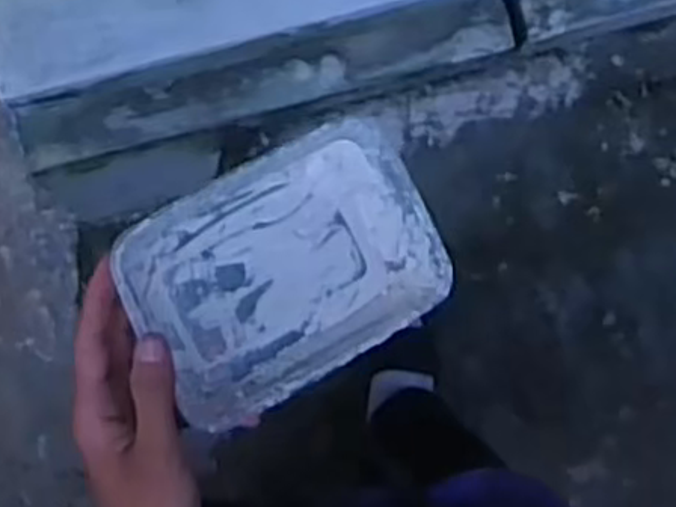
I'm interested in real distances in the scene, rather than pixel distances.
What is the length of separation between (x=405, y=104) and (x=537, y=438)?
575 mm

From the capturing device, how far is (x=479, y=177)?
5.533 feet

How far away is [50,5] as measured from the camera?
79.9 centimetres

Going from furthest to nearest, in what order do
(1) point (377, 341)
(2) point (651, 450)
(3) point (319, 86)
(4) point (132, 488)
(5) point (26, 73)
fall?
(2) point (651, 450)
(3) point (319, 86)
(5) point (26, 73)
(1) point (377, 341)
(4) point (132, 488)

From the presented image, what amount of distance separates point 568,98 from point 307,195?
47.43 inches

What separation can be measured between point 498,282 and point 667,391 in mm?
327

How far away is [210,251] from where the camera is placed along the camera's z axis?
568mm

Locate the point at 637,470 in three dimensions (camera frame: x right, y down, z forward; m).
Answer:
(0.478, 0.346, 1.683)

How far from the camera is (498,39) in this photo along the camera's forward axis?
1158 mm

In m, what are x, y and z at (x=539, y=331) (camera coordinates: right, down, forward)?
(0.326, 0.126, 1.700)

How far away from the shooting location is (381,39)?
3.686 ft

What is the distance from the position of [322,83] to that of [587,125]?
722mm

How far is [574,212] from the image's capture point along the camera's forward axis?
67.65 inches

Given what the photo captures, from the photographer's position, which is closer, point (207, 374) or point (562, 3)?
point (207, 374)

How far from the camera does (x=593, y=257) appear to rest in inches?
67.94

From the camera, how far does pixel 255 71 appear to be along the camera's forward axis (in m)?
1.112

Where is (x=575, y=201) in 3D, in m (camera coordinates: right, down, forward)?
(0.388, -0.085, 1.719)

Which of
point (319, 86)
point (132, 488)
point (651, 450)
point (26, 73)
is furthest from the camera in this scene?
point (651, 450)

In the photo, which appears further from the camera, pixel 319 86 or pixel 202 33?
pixel 319 86

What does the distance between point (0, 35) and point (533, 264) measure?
1.091 metres

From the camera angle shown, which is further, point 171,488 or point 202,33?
point 202,33

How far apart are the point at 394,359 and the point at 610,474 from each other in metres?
0.397

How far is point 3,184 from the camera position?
5.207 feet
